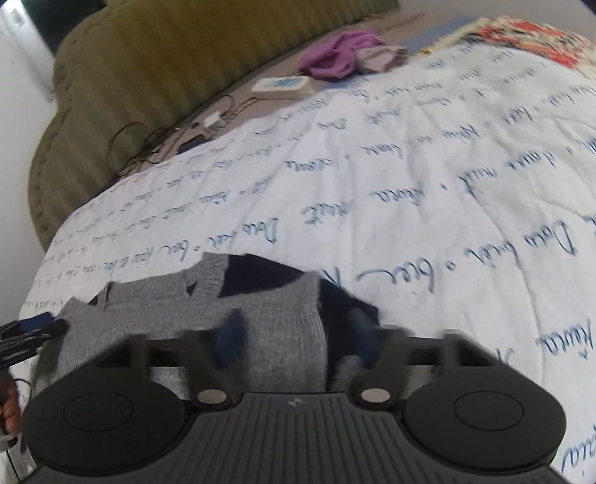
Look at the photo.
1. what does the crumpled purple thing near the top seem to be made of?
it seems to be made of soft fabric.
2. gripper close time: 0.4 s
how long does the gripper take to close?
0.4 seconds
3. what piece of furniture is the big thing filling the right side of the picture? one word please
bed
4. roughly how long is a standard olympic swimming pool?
an olympic swimming pool is 50 metres long.
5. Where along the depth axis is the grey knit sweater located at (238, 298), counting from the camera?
Around 189 millimetres.
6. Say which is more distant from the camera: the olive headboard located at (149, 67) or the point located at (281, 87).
The olive headboard.
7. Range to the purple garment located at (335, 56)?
Around 531 millimetres.
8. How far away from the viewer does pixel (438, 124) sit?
Around 228 millimetres.
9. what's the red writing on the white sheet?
the writing on the sheet is actually blue, and it looks like the word "dream" over and over.
